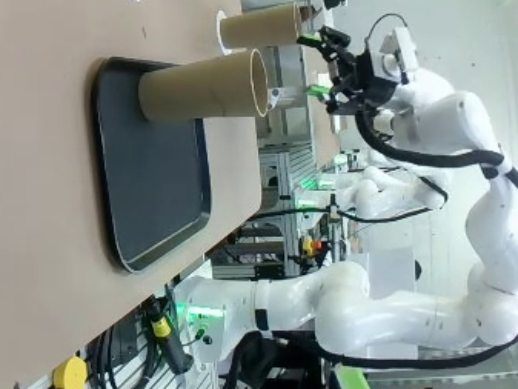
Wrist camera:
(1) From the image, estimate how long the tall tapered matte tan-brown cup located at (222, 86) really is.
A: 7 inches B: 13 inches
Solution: A
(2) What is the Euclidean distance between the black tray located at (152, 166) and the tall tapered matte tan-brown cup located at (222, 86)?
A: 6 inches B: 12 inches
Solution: A
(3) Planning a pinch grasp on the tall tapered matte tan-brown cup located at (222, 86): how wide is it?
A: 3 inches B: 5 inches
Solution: A
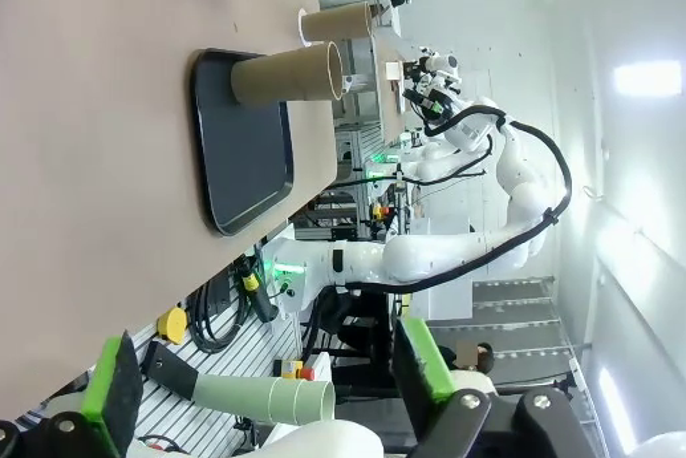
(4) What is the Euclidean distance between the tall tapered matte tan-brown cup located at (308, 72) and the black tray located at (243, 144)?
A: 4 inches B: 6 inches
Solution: B
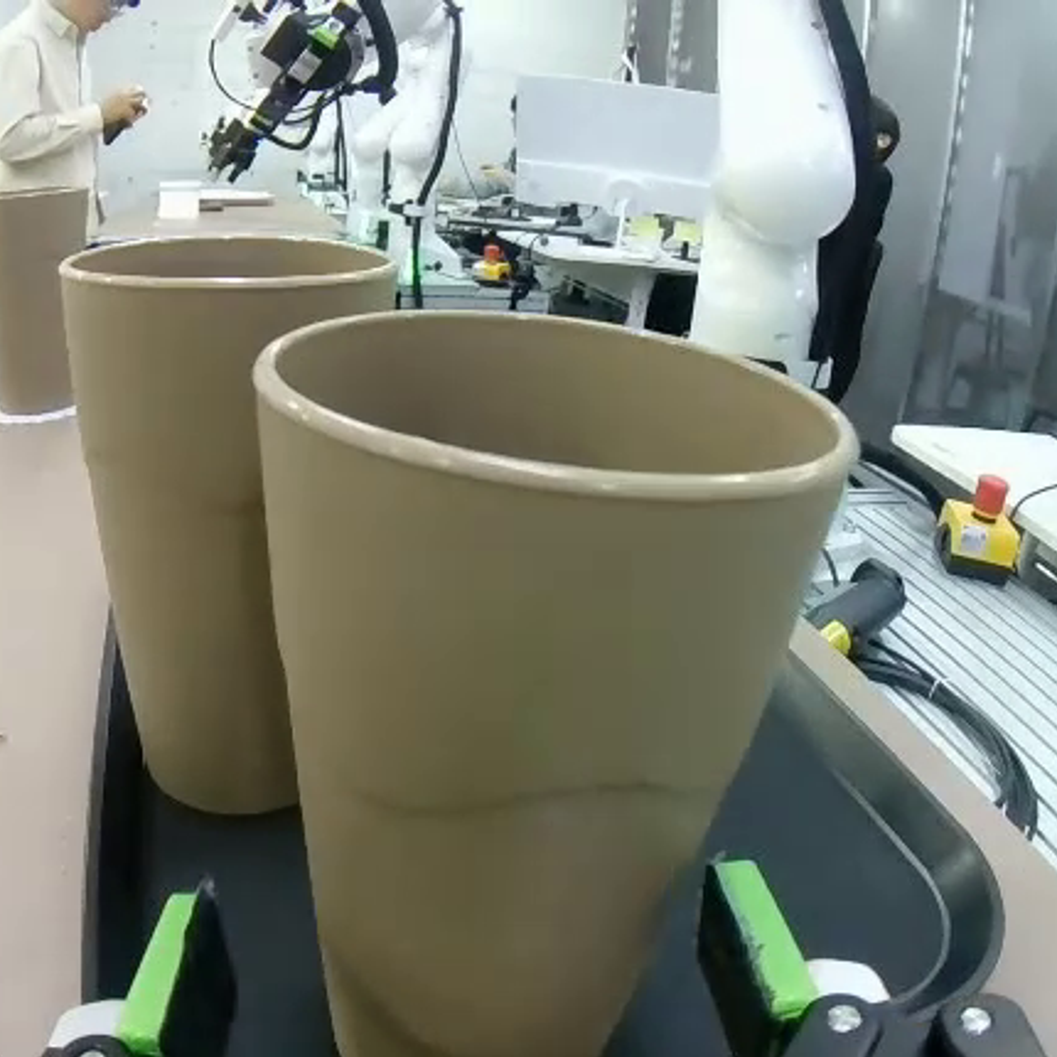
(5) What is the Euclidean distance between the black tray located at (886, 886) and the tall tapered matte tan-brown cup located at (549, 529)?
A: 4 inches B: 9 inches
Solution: B
